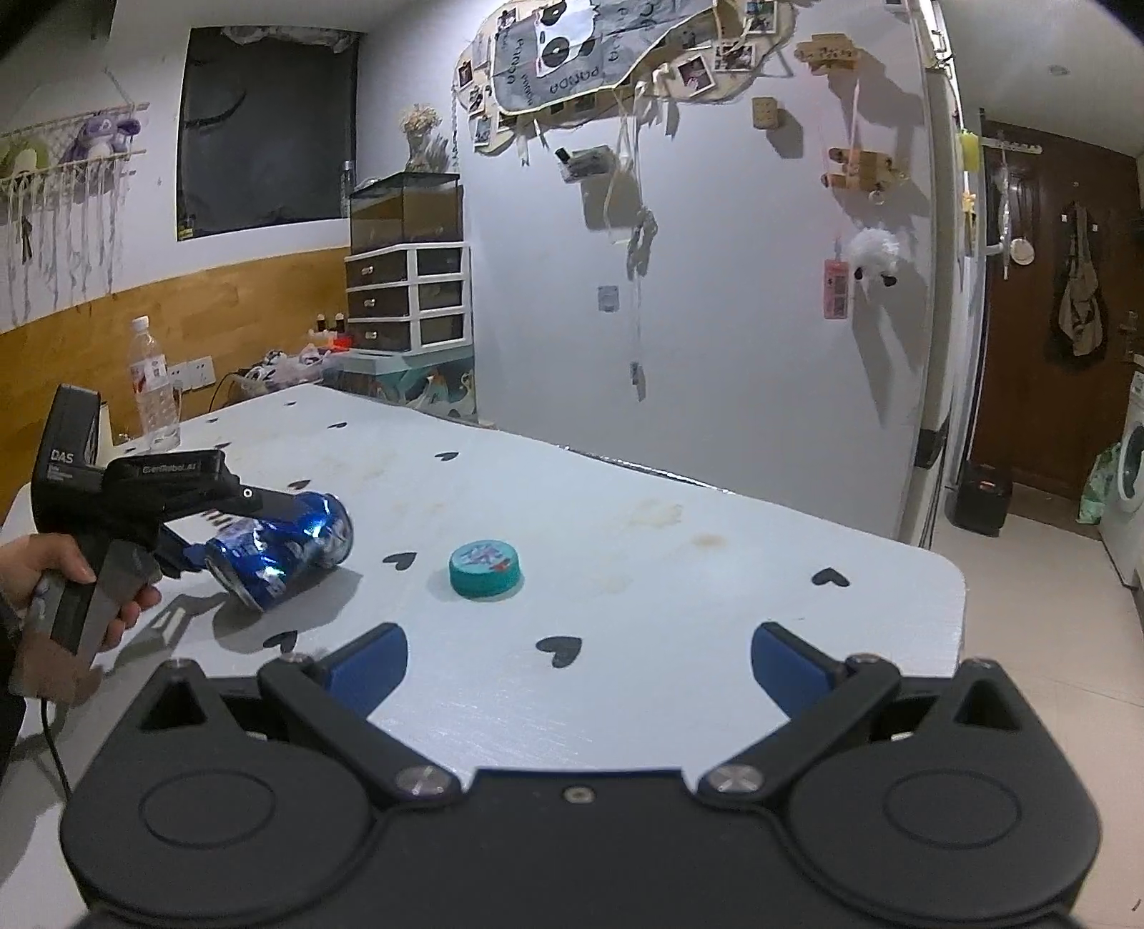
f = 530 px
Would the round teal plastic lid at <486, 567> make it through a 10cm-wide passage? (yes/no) yes
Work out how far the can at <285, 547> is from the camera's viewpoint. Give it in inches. 12.2in
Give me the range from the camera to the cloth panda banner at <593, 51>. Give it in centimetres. 86.4cm
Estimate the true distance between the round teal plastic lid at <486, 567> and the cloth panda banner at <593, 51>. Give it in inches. 45.2in
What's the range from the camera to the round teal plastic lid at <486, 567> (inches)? 13.6in
